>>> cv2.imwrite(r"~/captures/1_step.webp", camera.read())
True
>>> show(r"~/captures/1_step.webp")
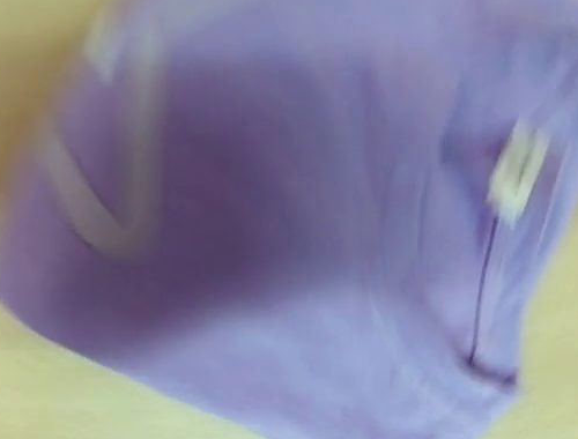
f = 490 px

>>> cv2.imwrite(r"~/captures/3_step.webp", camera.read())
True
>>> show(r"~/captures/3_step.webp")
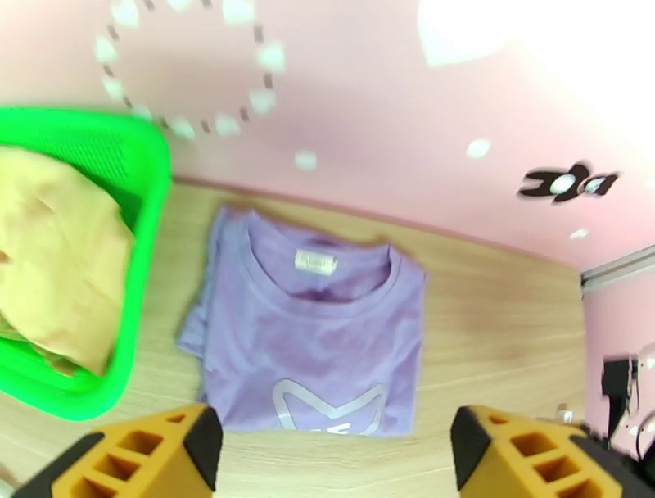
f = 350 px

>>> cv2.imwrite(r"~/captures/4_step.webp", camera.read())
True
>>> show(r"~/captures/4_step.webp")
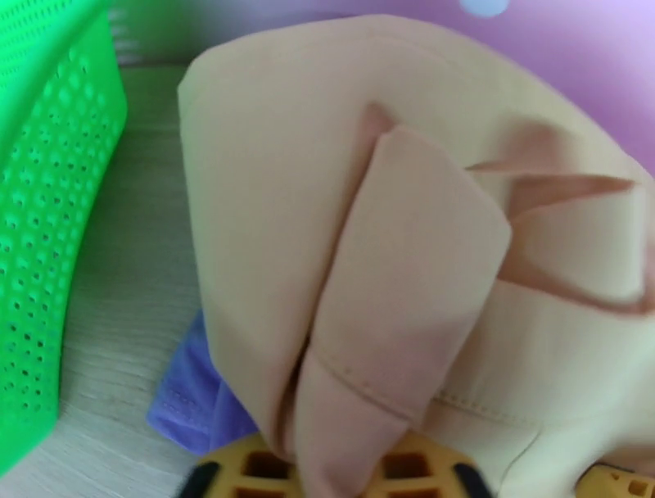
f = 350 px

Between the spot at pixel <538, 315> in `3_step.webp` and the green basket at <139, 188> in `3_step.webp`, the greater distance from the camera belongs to the spot at pixel <538, 315> in `3_step.webp`.
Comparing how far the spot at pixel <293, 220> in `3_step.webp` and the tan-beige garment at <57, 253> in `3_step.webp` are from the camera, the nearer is the tan-beige garment at <57, 253> in `3_step.webp`.
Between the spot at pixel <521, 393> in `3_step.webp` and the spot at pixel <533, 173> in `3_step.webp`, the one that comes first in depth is the spot at pixel <533, 173> in `3_step.webp`.
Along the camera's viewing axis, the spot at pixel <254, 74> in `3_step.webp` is 9.2 inches out.
